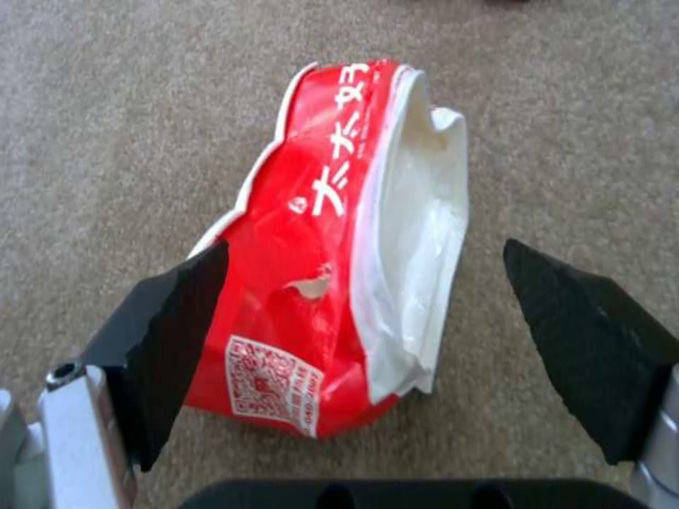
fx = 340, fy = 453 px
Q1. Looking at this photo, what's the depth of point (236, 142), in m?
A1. 0.215 m

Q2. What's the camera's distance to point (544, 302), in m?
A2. 0.101 m

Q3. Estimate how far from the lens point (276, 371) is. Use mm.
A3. 105 mm

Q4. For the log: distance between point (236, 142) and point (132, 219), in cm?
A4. 7.0 cm

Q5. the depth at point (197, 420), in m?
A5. 0.145 m

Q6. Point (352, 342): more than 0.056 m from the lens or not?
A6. yes

